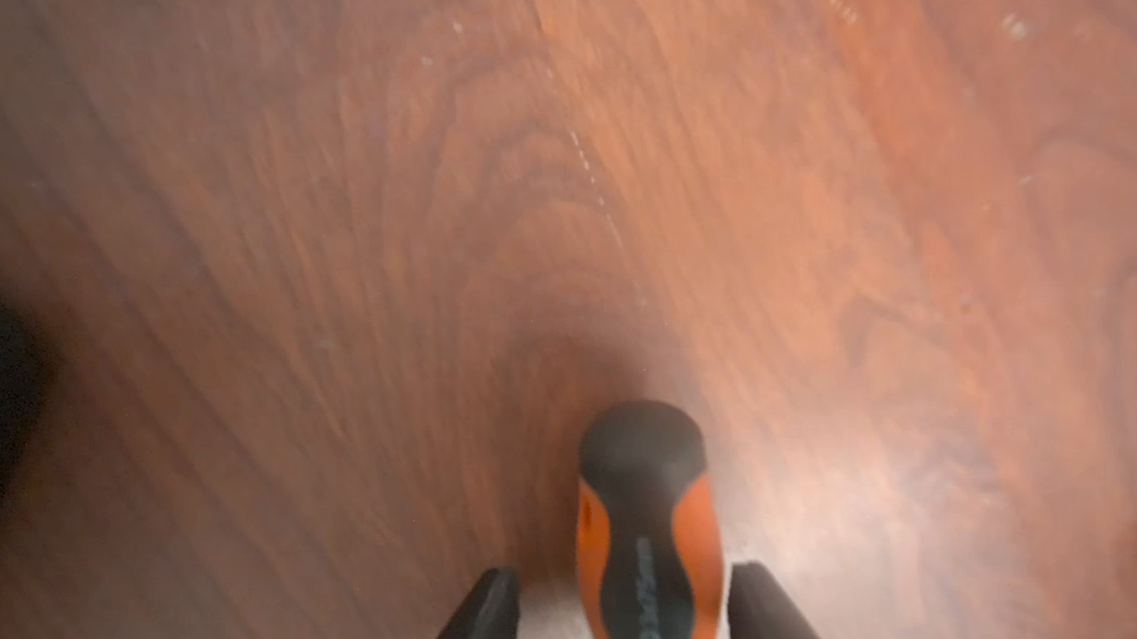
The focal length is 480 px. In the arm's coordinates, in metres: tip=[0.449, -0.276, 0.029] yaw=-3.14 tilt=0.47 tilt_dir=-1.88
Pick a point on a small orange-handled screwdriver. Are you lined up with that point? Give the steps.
Small orange-handled screwdriver: at (649, 557)
Where the gripper would land: (629, 577)
Offset right in the picture ≈ 0.001 m
Offset up in the picture ≈ 0.011 m
Picture right, in the arm's axes = (cos(yaw), sin(yaw)) = (cos(-3.14), sin(-3.14)) = (-1.000, -0.002)
Picture up, in the arm's axes = (-sin(yaw), cos(yaw)) = (0.002, -1.000)
Move = offset right × picture right + offset up × picture up = 0.001 × (-1.000, -0.002) + 0.011 × (0.002, -1.000) = (-0.001, -0.011) m
Goal = tip + move = (0.449, -0.276) + (-0.001, -0.011) = (0.448, -0.287) m
Distance to move = √((-0.001)² + (-0.011)²) = 0.011 m
Lined up (within 0.02 m)? 0.011 < 0.02, so yes
